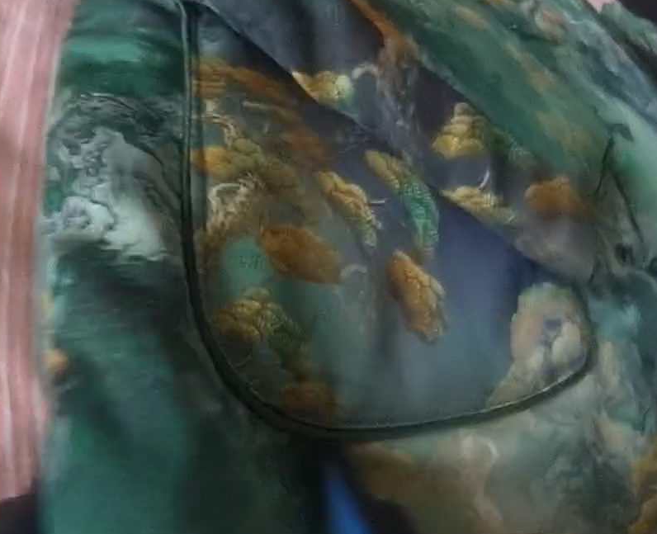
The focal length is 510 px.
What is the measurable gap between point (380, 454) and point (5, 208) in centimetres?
11.7

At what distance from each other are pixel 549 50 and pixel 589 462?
0.254m

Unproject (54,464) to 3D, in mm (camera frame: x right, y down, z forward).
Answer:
(-47, 35, 75)

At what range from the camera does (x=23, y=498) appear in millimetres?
74

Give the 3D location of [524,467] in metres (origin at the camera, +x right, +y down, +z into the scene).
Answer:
(0.058, 0.053, 0.128)

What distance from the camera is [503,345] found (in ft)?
0.464

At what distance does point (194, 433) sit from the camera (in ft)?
0.278

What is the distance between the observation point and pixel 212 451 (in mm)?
85

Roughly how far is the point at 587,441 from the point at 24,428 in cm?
16.0

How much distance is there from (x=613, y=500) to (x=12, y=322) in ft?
0.605

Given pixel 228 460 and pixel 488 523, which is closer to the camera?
pixel 228 460

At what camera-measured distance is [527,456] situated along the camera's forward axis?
12.9cm

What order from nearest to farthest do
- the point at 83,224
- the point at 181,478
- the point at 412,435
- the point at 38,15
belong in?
the point at 181,478, the point at 83,224, the point at 412,435, the point at 38,15

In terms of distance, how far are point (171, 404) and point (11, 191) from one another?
8.3 cm

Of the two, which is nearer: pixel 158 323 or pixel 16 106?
pixel 158 323

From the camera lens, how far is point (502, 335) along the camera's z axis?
0.143 meters

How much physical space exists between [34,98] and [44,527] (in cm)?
12.9

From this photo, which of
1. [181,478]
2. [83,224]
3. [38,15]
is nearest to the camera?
[181,478]

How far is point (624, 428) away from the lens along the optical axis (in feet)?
0.476

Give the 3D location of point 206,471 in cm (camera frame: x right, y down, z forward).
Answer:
(-2.1, 3.6, 8.3)

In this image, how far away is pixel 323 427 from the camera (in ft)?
0.364

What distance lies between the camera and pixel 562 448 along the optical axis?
13.5 cm

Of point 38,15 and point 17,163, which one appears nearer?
point 17,163
